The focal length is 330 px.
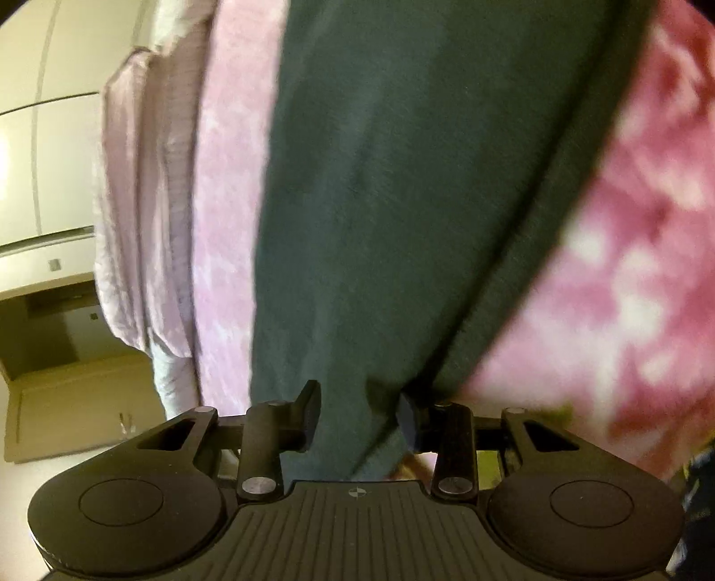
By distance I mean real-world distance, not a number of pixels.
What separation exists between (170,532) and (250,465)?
2.5 cm

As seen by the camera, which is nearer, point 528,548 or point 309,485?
point 528,548

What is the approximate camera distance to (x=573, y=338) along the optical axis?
0.077 meters

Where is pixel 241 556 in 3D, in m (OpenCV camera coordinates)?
(-0.015, 0.037, 0.036)

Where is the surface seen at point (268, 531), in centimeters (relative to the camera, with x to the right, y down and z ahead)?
(-1.2, 3.6, 4.2)

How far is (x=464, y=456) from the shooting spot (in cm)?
6.4

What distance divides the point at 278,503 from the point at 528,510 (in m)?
0.044

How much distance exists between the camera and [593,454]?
0.169 ft

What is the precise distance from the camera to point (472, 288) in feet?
0.313

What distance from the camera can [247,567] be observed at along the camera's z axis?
1.33 inches

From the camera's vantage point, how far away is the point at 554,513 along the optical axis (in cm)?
3.9

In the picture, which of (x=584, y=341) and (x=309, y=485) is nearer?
(x=309, y=485)

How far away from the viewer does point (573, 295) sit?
7.5 cm

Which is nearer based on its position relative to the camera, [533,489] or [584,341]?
[533,489]

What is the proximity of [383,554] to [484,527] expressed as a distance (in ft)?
0.058

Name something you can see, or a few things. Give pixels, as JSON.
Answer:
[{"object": "pants", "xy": [402, 201]}]

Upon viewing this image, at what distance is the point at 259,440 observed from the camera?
0.234 feet

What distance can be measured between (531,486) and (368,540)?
0.104 feet
